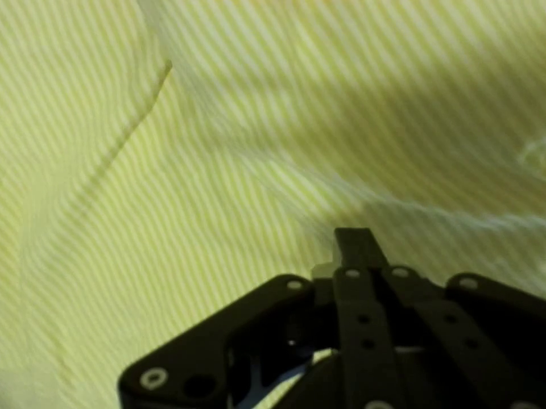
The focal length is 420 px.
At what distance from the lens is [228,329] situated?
102 mm

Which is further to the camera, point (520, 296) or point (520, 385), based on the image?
point (520, 296)

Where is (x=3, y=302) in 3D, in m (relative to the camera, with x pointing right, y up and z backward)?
(-0.240, -0.088, -0.375)

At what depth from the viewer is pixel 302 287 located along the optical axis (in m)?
0.119

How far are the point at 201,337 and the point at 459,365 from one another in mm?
56

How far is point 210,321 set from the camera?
0.345 feet

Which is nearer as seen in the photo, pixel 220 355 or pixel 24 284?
pixel 220 355

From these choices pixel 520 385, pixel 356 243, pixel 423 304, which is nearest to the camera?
pixel 520 385

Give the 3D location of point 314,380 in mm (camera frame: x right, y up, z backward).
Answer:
(9, -37, -88)

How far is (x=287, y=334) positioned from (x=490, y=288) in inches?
2.32

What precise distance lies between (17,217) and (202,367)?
12.48 inches

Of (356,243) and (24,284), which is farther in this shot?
(24,284)

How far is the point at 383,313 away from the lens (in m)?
0.101

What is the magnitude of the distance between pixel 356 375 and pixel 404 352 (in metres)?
0.024

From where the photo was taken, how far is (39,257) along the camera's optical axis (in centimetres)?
35.0

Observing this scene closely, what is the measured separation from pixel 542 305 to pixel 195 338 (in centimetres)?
9.0

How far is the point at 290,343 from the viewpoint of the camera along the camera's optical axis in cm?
12.3

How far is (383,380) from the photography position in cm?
7.6

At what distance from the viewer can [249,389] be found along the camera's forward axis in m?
0.106

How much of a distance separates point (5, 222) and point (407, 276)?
0.338 m

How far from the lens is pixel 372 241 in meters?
0.154

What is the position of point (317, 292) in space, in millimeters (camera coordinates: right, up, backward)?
(14, -27, -126)

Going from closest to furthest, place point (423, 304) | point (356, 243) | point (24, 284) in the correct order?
1. point (423, 304)
2. point (356, 243)
3. point (24, 284)
